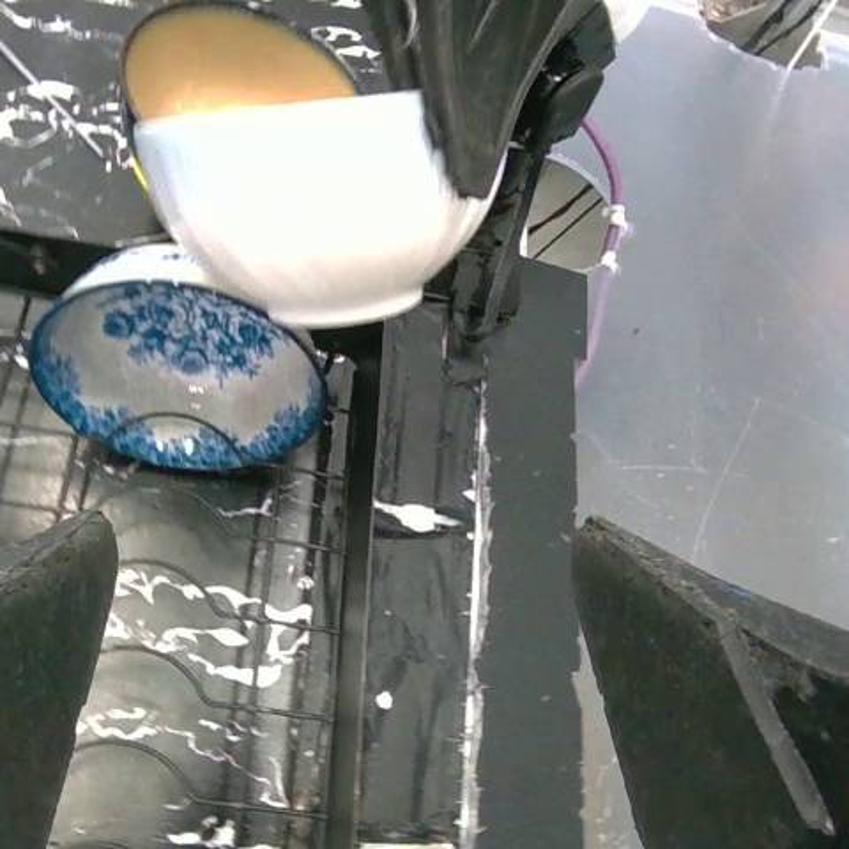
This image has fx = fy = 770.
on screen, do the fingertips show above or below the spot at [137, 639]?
above
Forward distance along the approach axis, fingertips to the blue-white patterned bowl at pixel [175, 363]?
17.1 centimetres
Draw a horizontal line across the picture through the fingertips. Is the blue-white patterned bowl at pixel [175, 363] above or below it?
above
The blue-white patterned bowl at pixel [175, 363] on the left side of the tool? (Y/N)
Y
